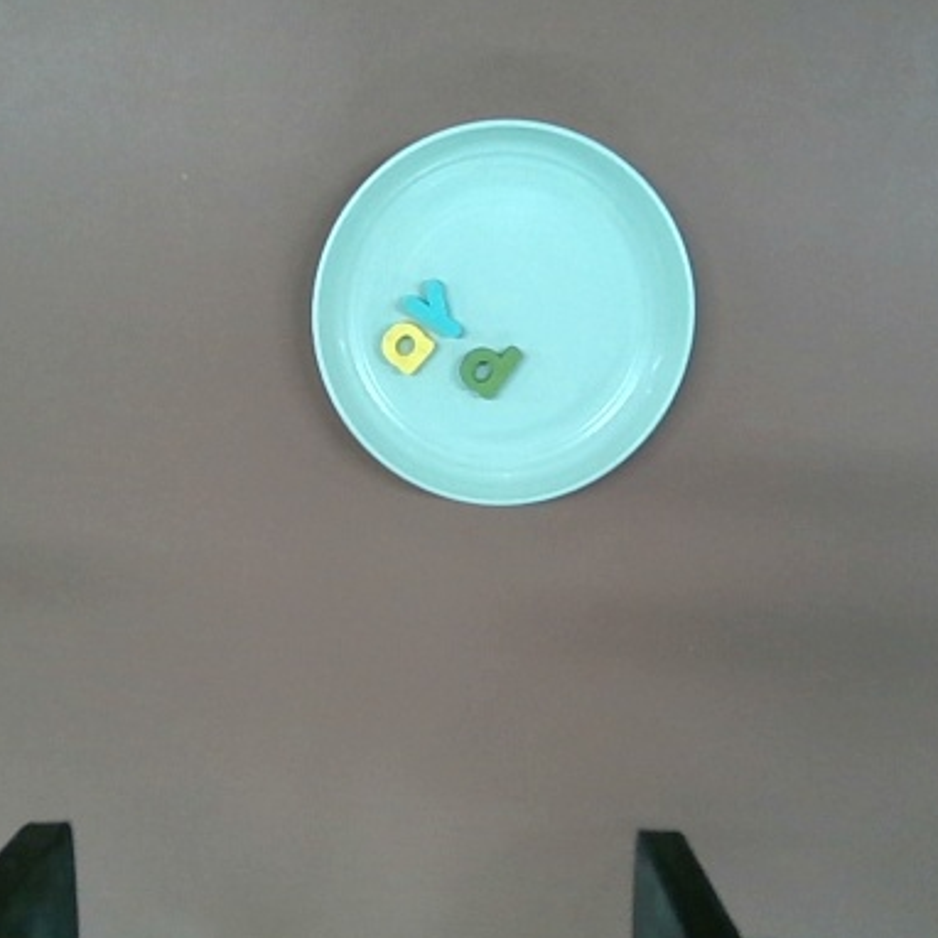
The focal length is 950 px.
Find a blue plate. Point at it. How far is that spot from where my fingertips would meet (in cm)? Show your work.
Where the fingertips would meet: pixel (363, 850), depth ≈ 16.4 cm
Blue plate: pixel (558, 256), depth ≈ 50.3 cm
Forward = object depth - fingertip depth = 50.3 - 16.4 = 33.9 cm
Right of the fingertips ≈ 8.1 cm
Down from the fingertips ≈ -19.1 cm
Total distance = √(forward² + right² + down²) = √(33.9² + 8.1² + (-19.1)²) = 39.7 cm
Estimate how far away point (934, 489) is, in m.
0.538
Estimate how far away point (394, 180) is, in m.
0.483
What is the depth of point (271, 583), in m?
0.568
